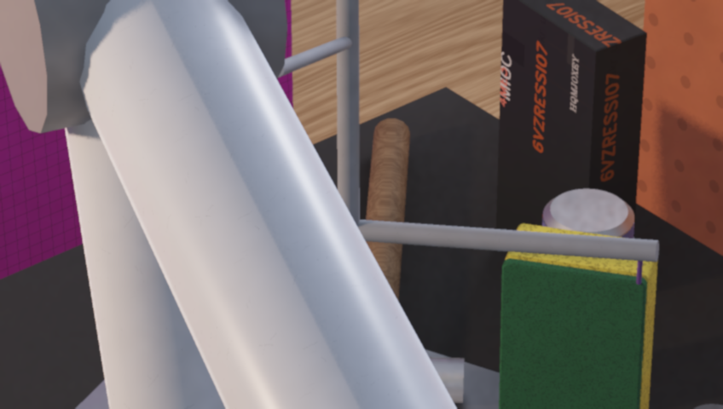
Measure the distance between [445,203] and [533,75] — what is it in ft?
0.56

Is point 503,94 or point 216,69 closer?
point 216,69

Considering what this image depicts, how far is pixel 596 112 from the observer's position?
1.65m

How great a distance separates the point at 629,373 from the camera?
1.37 m

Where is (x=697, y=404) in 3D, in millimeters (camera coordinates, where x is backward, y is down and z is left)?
(-1645, 121, -203)

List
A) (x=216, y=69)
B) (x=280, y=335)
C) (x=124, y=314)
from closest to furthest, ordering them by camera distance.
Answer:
(x=280, y=335), (x=216, y=69), (x=124, y=314)

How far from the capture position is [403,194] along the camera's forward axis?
180.0 cm

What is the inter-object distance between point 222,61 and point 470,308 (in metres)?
0.73

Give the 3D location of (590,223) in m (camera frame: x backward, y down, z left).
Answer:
(-1.563, 0.011, -0.131)

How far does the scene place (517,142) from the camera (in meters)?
1.73

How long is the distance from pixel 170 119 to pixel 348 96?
0.32 m

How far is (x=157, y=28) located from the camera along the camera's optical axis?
1.03 meters

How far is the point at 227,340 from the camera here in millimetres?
936

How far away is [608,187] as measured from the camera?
1.68 metres

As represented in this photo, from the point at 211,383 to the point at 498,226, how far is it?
26.87 inches

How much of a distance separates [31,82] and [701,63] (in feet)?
3.44

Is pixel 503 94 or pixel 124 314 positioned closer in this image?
pixel 124 314

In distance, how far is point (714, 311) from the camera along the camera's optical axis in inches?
67.90

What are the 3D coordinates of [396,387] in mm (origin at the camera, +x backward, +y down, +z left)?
(-898, 60, -11)

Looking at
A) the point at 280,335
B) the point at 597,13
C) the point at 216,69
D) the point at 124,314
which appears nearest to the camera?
the point at 280,335

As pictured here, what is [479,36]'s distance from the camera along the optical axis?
3.22 m

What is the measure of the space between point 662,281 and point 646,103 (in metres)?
0.39

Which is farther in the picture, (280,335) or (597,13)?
(597,13)
